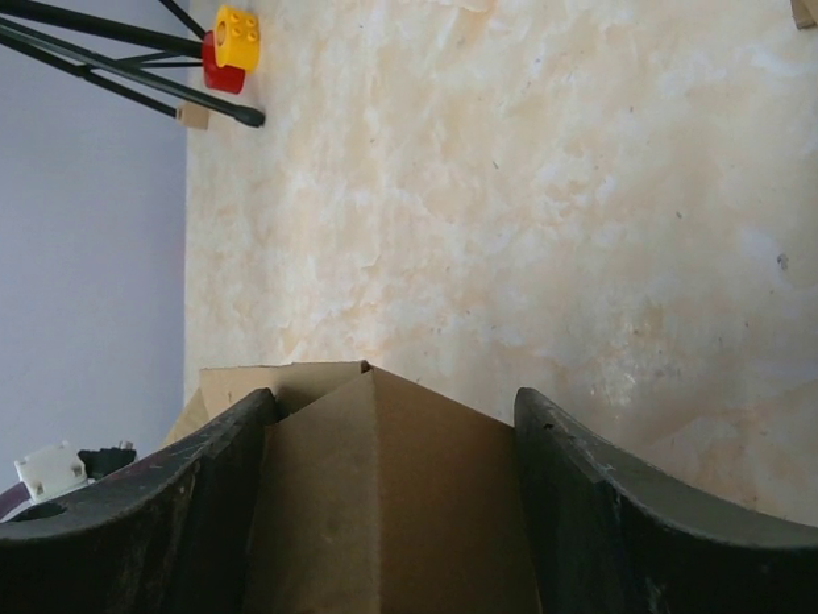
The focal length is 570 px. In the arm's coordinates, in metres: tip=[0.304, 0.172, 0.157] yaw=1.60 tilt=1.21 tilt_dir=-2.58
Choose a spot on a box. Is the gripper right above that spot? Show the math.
Box: pixel (390, 546)
Spot straight below the gripper: (397, 398)
Gap right in the picture ≈ 0.035 m
Gap up in the picture ≈ -0.023 m
Picture right, in the arm's axes = (cos(yaw), sin(yaw)) = (cos(1.60), sin(1.60)) = (-0.029, 1.000)
Picture up, in the arm's axes = (-sin(yaw), cos(yaw)) = (-1.000, -0.029)
Move = gap right × picture right + gap up × picture up = 0.035 × (-0.029, 1.000) + (-0.023) × (-1.000, -0.029) = (0.022, 0.036) m
Goal = tip + move = (0.304, 0.172) + (0.022, 0.036) = (0.326, 0.208) m
Distance to move = √(0.022² + 0.036²) = 0.042 m
Lined up (within 0.02 m)? 0.042 ≥ 0.02, so no
